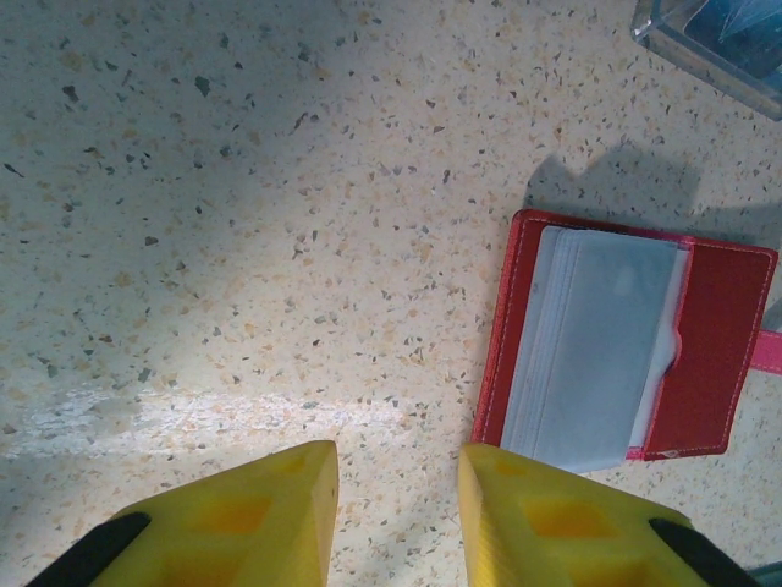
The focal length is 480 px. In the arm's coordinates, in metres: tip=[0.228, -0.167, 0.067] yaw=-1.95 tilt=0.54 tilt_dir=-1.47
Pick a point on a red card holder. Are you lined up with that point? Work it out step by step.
Red card holder: at (726, 286)
Spot straight below the gripper: (308, 368)
Error right in the image ≈ 0.193 m
Error up in the image ≈ 0.008 m
Image right, in the arm's axes = (cos(yaw), sin(yaw)) = (cos(-1.95), sin(-1.95)) = (-0.370, -0.929)
Image up, in the arm's axes = (-sin(yaw), cos(yaw)) = (0.929, -0.370)
Move = error right × image right + error up × image up = 0.193 × (-0.370, -0.929) + 0.008 × (0.929, -0.370) = (-0.064, -0.182) m
Target = tip + move = (0.228, -0.167) + (-0.064, -0.182) = (0.164, -0.349) m
Length of the move = √((-0.064)² + (-0.182)²) = 0.193 m
Lined up (within 0.02 m)? 0.193 ≥ 0.02, so no
